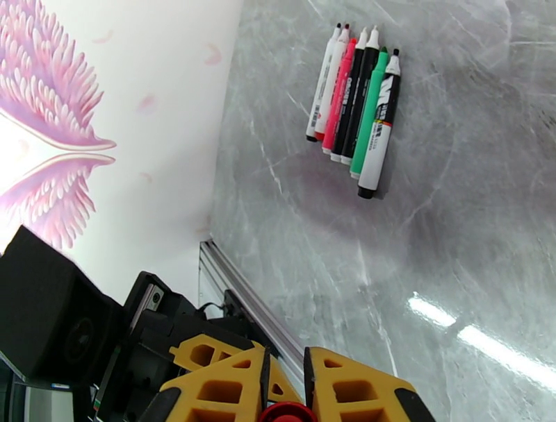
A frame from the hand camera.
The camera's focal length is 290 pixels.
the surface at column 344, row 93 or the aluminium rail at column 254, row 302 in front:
the surface at column 344, row 93
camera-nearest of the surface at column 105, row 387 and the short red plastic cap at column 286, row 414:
the short red plastic cap at column 286, row 414
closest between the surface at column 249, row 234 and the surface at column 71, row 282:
the surface at column 71, row 282
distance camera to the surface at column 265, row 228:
419 mm
